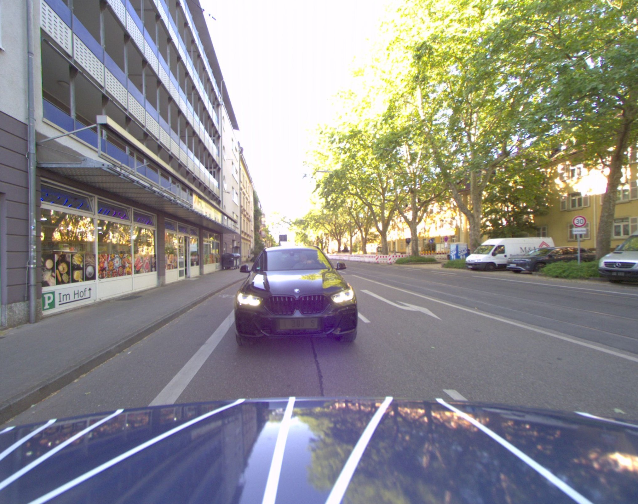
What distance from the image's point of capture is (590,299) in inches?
384

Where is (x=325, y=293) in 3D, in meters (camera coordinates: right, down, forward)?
(0.08, 0.62, 4.32)

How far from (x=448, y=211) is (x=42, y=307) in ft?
170

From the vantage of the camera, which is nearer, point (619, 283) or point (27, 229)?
point (27, 229)

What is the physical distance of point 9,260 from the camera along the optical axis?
15.6ft

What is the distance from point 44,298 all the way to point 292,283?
549 centimetres

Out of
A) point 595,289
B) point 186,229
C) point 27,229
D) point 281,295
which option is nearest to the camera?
point 281,295

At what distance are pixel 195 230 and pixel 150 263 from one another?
707cm

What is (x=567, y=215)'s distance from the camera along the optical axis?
30346 mm

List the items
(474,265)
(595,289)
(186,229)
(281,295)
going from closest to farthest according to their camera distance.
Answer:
(281,295), (595,289), (186,229), (474,265)

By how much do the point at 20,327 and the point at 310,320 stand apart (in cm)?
564

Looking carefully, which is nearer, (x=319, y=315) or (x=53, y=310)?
(x=319, y=315)

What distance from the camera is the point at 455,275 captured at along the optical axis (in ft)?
61.6

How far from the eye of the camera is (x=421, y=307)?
8.57 m

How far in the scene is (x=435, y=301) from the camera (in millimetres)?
9476

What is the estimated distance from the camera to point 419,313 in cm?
768

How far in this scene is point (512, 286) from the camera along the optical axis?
13216mm

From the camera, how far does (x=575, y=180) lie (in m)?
29.7

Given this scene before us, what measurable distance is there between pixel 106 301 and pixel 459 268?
79.1 feet

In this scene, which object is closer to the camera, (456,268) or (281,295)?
(281,295)

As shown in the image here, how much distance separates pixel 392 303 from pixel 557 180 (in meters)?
32.2

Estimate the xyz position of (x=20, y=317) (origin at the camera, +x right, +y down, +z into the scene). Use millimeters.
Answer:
(-5717, 1247, 4951)

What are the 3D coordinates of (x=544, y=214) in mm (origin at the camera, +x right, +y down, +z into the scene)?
(21719, -3674, 30221)
